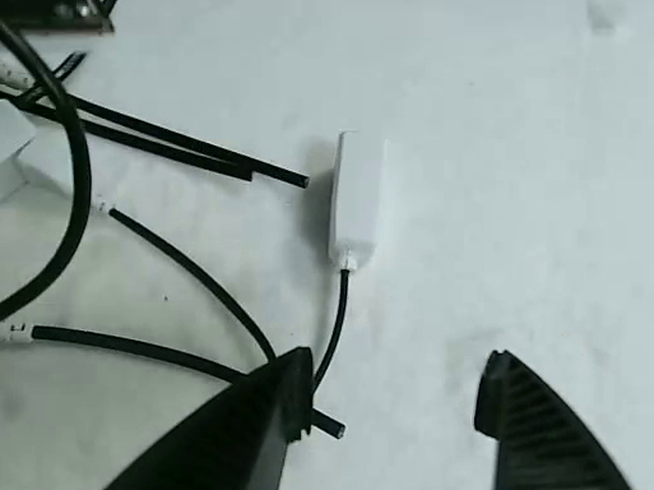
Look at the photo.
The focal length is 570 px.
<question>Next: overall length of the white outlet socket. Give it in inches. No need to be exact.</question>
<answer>2 in</answer>
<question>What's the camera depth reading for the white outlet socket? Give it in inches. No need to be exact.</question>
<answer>9 in</answer>
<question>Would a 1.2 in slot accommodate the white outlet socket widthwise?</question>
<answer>Yep</answer>
